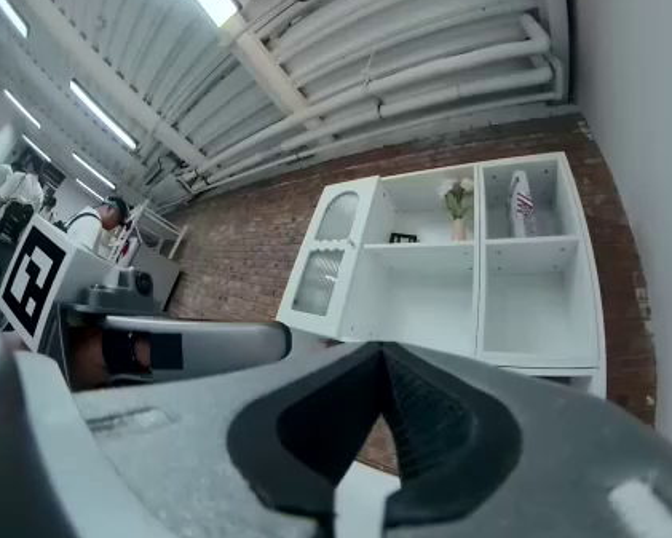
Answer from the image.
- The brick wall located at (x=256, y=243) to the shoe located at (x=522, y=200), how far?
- Best guess: 186.4 centimeters.
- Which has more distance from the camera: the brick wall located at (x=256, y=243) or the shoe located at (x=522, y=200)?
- Looks like the brick wall.
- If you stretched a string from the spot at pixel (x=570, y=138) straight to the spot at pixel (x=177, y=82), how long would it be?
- Around 345.9 centimeters.
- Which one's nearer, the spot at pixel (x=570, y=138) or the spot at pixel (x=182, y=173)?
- The closer one is the spot at pixel (x=570, y=138).
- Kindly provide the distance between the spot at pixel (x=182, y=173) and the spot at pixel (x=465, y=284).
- About 390.4 centimeters, straight-line.
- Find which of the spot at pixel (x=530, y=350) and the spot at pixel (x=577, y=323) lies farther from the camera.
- The spot at pixel (x=530, y=350) is deeper.
